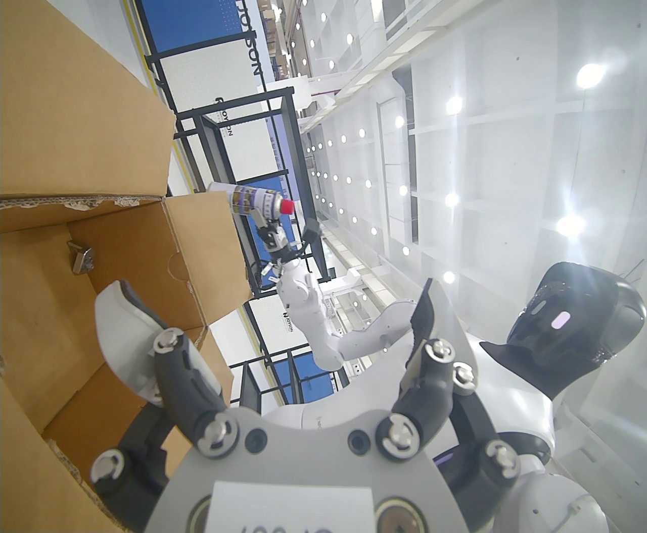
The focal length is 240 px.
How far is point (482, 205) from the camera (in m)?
4.608
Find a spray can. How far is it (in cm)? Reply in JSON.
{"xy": [243, 199], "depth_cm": 62.0}
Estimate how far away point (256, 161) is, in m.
2.782
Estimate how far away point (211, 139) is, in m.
0.945
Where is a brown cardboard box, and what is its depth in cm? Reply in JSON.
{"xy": [86, 139], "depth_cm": 18.7}
